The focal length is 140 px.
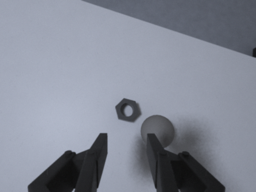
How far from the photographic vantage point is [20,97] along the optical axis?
0.852 ft

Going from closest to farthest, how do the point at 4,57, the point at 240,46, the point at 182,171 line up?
1. the point at 182,171
2. the point at 4,57
3. the point at 240,46

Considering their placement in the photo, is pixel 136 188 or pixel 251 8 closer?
pixel 136 188

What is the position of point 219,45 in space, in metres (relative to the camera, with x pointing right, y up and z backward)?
(0.723, 0.398, -1.098)

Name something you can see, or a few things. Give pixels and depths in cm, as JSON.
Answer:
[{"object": "nut", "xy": [131, 105], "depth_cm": 25.9}, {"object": "ball", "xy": [159, 128], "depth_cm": 21.3}]

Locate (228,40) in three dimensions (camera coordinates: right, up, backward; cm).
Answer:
(80.2, 44.4, -111.7)

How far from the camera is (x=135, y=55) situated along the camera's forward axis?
30.4 cm

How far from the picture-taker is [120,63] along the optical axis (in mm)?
296

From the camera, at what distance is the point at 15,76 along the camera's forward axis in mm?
269

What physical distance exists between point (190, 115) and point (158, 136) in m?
0.110

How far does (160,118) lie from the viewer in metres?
0.225

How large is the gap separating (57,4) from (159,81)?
0.289m

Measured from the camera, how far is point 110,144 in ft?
0.834

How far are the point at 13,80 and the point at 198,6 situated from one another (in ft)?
4.646

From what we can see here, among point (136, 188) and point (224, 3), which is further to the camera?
point (224, 3)

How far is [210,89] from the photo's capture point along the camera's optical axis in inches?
11.80

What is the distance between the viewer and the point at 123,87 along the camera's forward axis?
0.928 ft

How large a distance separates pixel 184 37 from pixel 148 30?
0.086 m
